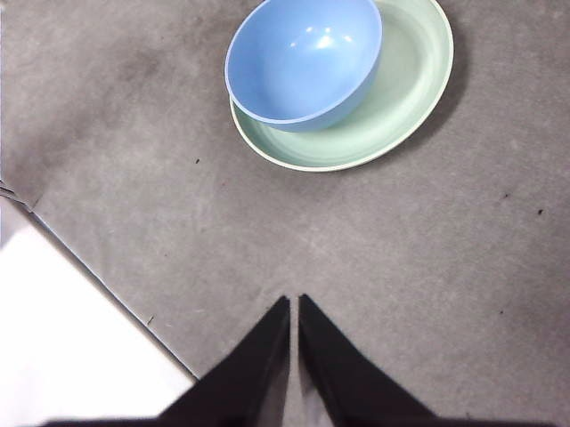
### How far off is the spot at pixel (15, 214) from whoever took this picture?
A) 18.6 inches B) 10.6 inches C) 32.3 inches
A

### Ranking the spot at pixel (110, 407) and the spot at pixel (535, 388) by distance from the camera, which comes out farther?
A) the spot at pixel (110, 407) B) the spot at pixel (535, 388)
A

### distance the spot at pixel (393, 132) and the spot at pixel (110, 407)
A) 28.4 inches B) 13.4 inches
B

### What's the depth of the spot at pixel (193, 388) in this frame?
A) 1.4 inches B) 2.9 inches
B

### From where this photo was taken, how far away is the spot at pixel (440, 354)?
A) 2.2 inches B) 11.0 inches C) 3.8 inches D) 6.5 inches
B

